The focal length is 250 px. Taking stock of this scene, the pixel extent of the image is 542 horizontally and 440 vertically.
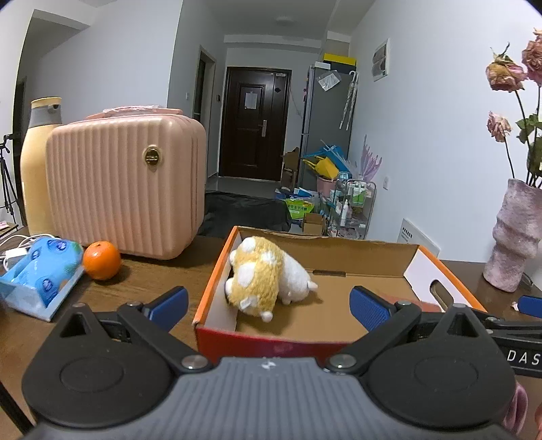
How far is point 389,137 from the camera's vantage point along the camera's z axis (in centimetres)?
164.7

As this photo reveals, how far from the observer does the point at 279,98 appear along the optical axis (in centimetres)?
417.8

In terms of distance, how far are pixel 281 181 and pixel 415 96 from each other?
3.465 m

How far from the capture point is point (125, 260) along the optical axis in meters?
0.388

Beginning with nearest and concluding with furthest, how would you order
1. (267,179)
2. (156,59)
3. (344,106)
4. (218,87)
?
1. (156,59)
2. (344,106)
3. (218,87)
4. (267,179)

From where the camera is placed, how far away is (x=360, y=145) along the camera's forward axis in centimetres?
231.4

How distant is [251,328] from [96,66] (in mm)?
3335

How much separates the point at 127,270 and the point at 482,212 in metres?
1.086

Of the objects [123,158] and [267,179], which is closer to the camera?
[123,158]

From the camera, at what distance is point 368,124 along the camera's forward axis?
2106 mm

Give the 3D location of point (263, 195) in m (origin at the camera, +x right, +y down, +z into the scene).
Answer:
(-0.093, -0.460, 3.794)

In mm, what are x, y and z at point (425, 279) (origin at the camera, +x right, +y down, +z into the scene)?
(257, 88, 354)

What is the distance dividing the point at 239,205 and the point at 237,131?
12.009ft

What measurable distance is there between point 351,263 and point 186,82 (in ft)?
9.932

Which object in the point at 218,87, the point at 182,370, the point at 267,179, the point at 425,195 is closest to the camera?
the point at 182,370

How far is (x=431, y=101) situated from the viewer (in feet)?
3.420

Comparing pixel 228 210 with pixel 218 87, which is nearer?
pixel 228 210

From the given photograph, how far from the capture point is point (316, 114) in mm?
2640

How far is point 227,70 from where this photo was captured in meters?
4.004

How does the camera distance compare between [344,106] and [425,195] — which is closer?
[425,195]

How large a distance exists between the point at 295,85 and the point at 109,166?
449.7cm

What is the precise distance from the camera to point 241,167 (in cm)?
469.8

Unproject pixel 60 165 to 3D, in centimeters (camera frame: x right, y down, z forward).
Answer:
(-36.4, -10.7, 32.0)
